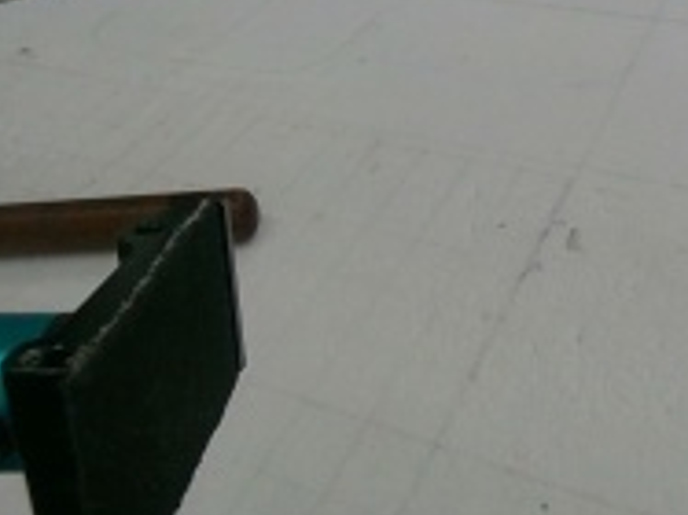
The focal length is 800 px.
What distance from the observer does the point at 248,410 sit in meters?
0.230

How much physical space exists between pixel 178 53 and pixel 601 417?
0.280 metres

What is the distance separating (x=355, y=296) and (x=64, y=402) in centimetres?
19.1

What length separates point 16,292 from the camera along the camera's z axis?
28.3 cm

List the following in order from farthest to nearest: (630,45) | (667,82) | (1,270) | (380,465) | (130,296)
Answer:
(630,45), (667,82), (1,270), (380,465), (130,296)

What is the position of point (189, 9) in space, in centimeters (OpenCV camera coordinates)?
(-8.2, -13.4, 43.6)

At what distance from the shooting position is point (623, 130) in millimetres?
298

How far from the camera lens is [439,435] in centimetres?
21.2

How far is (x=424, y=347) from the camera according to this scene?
0.770ft

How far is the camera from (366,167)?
0.998 ft

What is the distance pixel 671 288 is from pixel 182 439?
0.617 ft

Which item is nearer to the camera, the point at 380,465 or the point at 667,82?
the point at 380,465

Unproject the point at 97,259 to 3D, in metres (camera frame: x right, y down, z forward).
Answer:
(-0.084, 0.000, 0.289)

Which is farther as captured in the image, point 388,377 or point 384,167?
point 384,167

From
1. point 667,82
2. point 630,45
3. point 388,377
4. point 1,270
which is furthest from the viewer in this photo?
point 630,45

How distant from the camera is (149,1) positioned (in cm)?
45.2

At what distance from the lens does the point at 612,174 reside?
27.9cm

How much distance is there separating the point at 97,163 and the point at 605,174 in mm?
200

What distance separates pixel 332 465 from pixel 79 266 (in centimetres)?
12.6

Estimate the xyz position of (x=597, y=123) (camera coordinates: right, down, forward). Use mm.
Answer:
(100, -53, 303)

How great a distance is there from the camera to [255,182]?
30.8cm

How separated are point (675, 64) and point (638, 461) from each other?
0.199 m

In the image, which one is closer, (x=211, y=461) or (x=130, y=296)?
(x=130, y=296)
